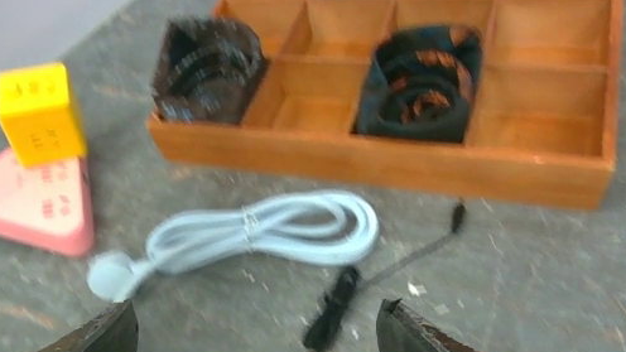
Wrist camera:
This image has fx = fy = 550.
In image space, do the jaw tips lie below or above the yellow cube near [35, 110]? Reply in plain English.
The jaw tips appear below the yellow cube near [35, 110] in the 2D image.
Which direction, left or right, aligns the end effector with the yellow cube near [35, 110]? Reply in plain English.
In the photo, the yellow cube near [35, 110] is found to the left of the gripper.
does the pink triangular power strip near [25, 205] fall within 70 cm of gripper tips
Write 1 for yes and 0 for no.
1
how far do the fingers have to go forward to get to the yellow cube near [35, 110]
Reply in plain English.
The axial distance from the jaws to the yellow cube near [35, 110] is 0.283 m.
